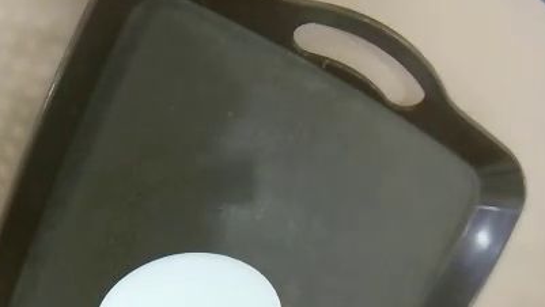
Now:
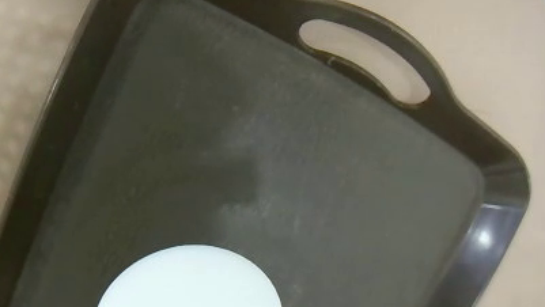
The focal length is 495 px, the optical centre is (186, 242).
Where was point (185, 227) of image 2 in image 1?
[182, 230]
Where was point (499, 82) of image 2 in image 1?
[494, 83]
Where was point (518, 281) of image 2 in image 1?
[515, 282]
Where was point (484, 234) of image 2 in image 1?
[480, 234]
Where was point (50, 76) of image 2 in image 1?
[48, 81]
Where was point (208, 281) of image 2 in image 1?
[200, 284]
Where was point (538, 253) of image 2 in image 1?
[535, 254]
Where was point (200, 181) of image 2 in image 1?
[196, 184]
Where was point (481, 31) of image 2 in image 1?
[476, 33]
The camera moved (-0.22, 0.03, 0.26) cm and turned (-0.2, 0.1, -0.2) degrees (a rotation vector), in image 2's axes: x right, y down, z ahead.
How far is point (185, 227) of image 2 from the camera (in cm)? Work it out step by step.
In image 1: (182, 230)
Lens distortion: small
Without the rotation = (182, 230) rotated by (0.2, -0.1, 0.2) degrees = (181, 228)
Disparity in x = 181 − 185 = -4 px, too small to triangulate
Depth by eye ≈ 28.1 cm
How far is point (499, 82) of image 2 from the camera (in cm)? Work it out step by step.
In image 1: (494, 83)
Lens distortion: too large to triangulate
Depth by eye ≈ 26.9 cm
